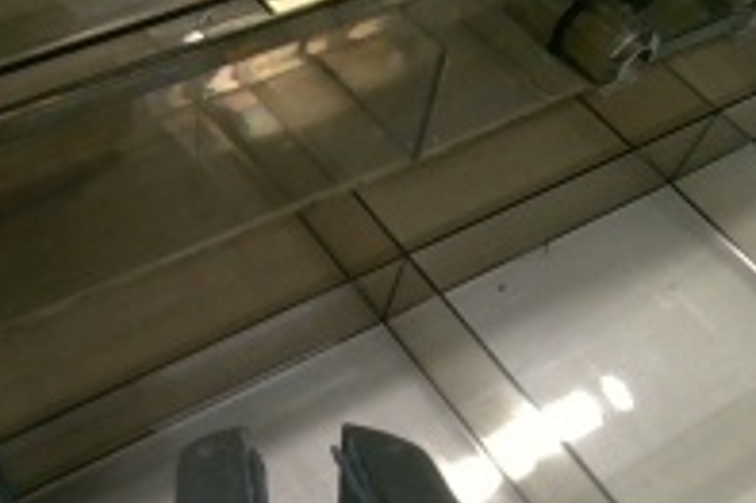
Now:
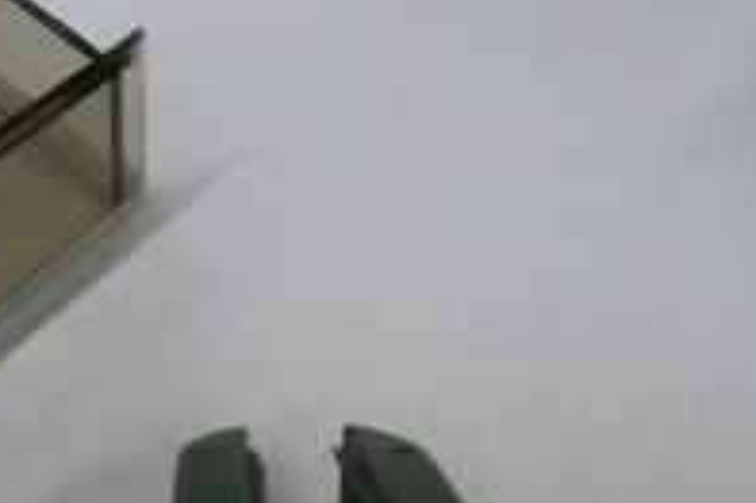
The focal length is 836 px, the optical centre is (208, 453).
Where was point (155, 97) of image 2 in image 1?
out of view
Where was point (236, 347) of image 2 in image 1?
out of view
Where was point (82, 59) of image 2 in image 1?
out of view
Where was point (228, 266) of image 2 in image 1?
out of view
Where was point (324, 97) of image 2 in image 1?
out of view
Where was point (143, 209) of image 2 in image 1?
out of view
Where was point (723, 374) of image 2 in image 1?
out of view
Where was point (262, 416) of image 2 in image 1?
out of view
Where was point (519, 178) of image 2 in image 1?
out of view
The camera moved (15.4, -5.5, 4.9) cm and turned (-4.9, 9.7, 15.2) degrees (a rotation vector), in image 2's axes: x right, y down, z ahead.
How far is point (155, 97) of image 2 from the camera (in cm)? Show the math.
Match in image 1: out of view, so can't triangulate
Estimated depth ≈ 14.7 cm
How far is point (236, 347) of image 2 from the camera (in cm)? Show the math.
Match in image 1: out of view, so can't triangulate
Estimated depth ≈ 12.7 cm
